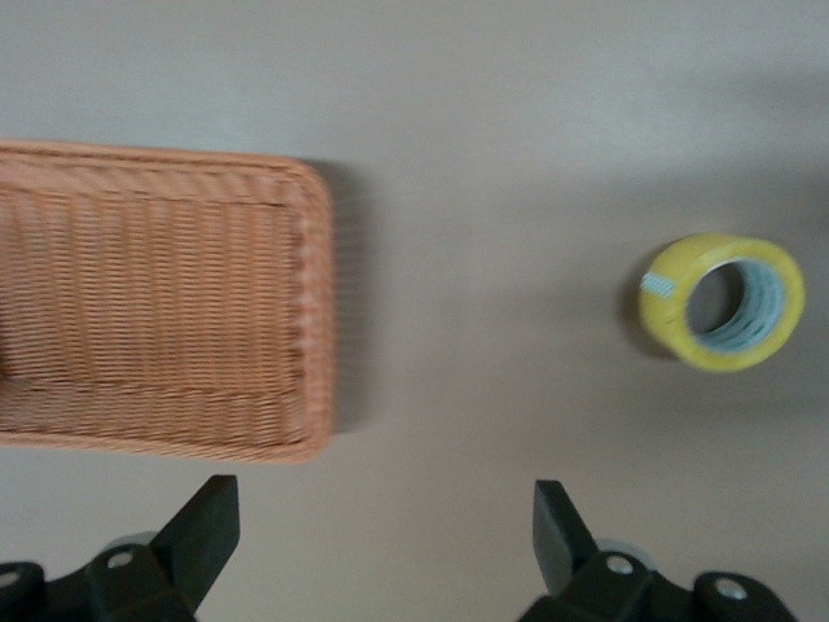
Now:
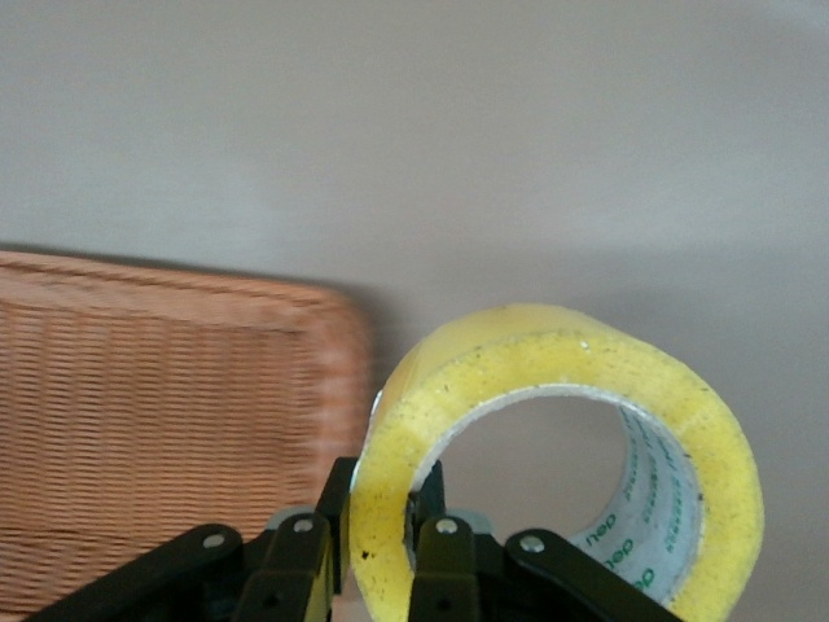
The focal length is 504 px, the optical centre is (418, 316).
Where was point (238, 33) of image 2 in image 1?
out of view
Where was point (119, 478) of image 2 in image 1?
[146, 338]
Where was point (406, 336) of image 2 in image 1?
[373, 205]
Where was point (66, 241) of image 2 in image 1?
[77, 135]
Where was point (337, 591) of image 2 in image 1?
on the gripper
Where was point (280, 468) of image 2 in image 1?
[276, 324]
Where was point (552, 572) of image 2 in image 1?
on the gripper
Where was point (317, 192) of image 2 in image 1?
[286, 77]
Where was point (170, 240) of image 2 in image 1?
[164, 129]
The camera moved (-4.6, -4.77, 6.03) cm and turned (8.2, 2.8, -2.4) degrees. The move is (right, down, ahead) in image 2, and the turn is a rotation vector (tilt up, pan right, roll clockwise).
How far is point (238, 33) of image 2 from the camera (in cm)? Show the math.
In image 1: out of view, so can't triangulate
Depth by eye: about 33.0 cm
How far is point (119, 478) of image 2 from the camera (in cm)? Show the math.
In image 1: (146, 338)
Lens distortion: small
Corrected for the turn = (146, 338) rotated by (-8.2, -2.8, 2.4) degrees = (106, 400)
Shift in y = 400 - 478 = -78 px
Pixels from centre = 400 - 316 = 84 px
Depth = (focal length * move down - pixels from centre * move ahead) / shift = (504 * (-4.77) - 84 * 6.03) / (-78) = (-2404.08 - 506.52) / (-78) = -2910.6 / (-78) = 37.3 cm
